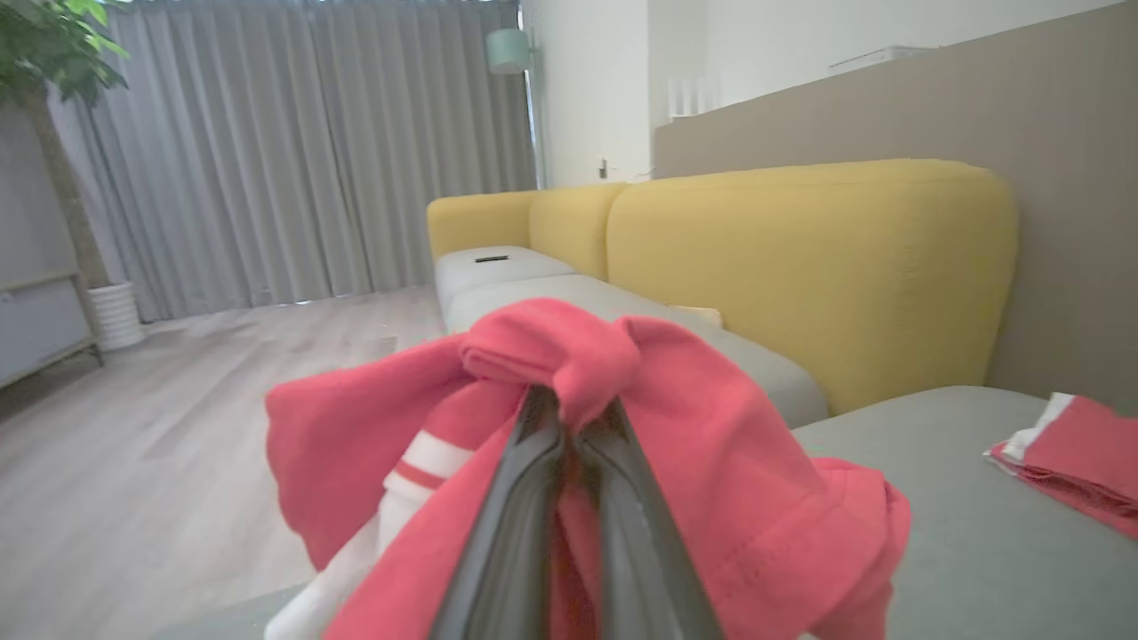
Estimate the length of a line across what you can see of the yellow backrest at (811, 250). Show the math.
Real size ≈ 43.0 cm
Edge pixels: (806, 166), (821, 386)
Apparent size = √((821 − 806)² + (386 − 166)²) = 221 px
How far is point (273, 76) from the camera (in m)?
2.883
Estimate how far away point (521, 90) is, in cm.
343.7
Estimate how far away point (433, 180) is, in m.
3.409
